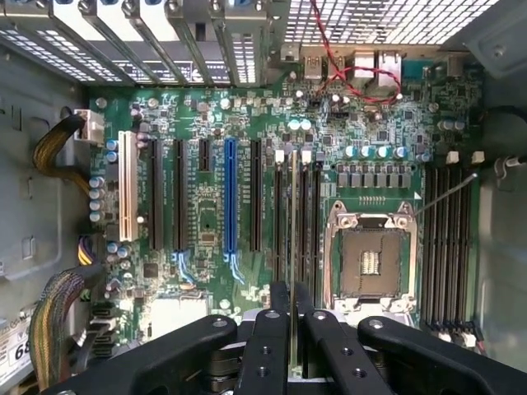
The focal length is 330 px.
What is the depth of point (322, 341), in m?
0.093
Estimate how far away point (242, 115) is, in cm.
26.0
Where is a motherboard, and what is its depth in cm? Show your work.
Location: (227, 192)
Opposite edges: (90, 214), (428, 190)
Apparent span = √((428 − 90)² + (214 − 190)²) = 339 px
Physical span ≈ 27.1 cm
Distance = focal length × physical span / apparent span = 330 × 27.1 / 339 = 26.4 cm
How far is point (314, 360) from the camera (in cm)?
9.7
